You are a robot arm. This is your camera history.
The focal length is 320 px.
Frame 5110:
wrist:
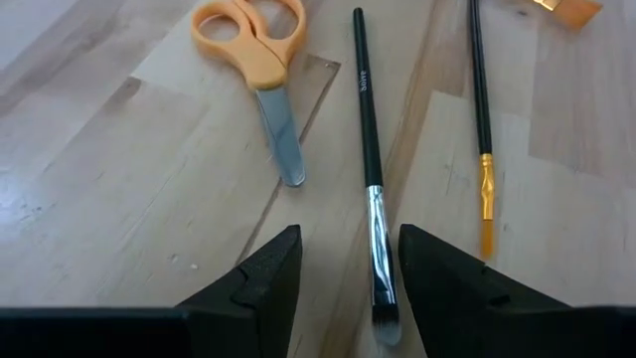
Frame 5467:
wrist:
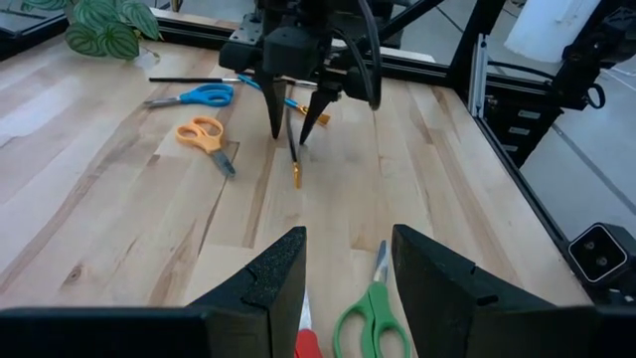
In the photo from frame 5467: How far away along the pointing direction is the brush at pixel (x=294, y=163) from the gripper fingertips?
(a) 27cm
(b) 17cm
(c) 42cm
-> a
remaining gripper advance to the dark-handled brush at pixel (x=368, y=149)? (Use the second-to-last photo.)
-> 3cm
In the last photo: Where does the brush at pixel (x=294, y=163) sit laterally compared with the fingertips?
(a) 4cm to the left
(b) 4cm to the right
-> a
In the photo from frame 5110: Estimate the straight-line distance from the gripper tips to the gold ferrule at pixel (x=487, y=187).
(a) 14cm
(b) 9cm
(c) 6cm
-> c
